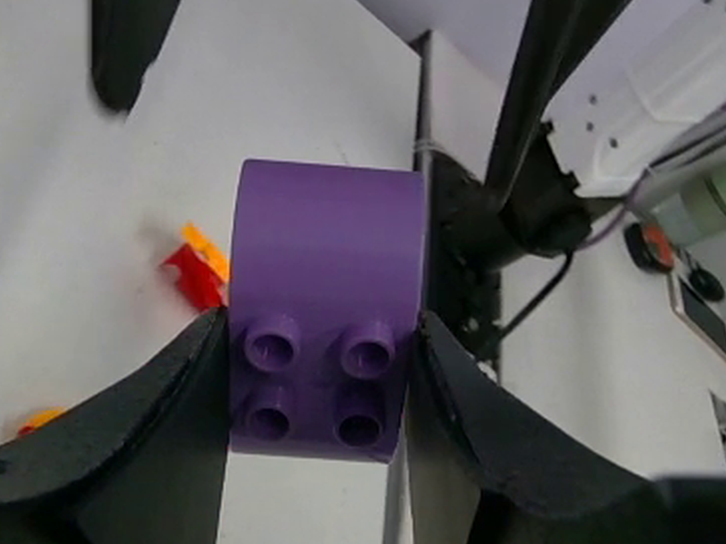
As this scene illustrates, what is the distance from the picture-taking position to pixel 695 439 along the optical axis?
0.872m

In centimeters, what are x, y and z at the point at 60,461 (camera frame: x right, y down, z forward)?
(-3.0, 1.9, 7.7)

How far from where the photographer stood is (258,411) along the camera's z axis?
0.139m

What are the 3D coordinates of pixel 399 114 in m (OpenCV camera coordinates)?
(0.034, -0.148, 0.725)

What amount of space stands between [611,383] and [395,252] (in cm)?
72.0

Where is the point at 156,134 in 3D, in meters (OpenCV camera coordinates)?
(-0.131, -0.088, 0.491)

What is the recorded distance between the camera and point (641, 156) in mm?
528

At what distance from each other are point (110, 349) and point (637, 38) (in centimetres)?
66.1

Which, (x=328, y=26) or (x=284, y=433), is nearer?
(x=284, y=433)

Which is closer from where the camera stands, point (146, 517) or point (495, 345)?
point (146, 517)

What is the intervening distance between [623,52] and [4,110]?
0.654 meters

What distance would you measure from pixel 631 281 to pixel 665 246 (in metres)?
0.111

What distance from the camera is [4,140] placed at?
40.9 cm

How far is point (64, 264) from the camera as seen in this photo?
0.403 metres

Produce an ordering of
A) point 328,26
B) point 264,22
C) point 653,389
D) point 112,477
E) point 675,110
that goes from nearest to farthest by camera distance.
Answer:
1. point 112,477
2. point 675,110
3. point 264,22
4. point 328,26
5. point 653,389

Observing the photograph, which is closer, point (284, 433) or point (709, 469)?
point (284, 433)

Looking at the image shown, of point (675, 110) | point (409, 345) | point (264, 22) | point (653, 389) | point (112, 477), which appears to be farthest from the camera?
point (653, 389)

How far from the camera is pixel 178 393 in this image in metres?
0.101

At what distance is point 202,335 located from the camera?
0.413 ft

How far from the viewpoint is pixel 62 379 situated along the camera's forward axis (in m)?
0.375

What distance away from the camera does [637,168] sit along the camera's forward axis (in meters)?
0.539

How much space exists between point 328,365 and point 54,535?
0.080 m

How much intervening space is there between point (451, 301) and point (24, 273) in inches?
13.23
